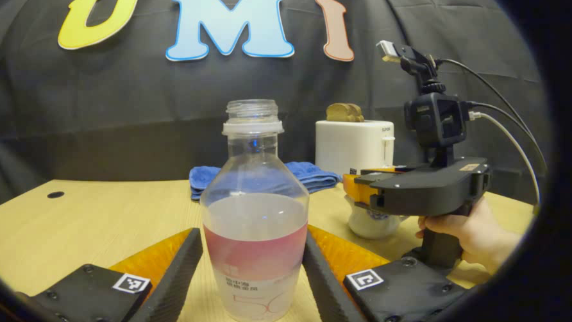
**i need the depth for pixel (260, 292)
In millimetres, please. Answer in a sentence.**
From the lens, pixel (260, 292) is about 107 millimetres away.

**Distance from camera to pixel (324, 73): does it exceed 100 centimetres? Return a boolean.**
false

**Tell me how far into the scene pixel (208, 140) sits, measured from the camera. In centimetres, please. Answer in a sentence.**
The distance from the camera to pixel (208, 140) is 51.8 centimetres.

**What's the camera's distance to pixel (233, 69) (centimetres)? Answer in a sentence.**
In camera coordinates, pixel (233, 69) has a depth of 49.6 centimetres.

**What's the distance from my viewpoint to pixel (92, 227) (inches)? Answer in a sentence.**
Pixel (92, 227) is at a depth of 8.8 inches.

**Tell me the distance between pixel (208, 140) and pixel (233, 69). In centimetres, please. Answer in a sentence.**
Going straight from pixel (208, 140) to pixel (233, 69) covers 23.4 centimetres.

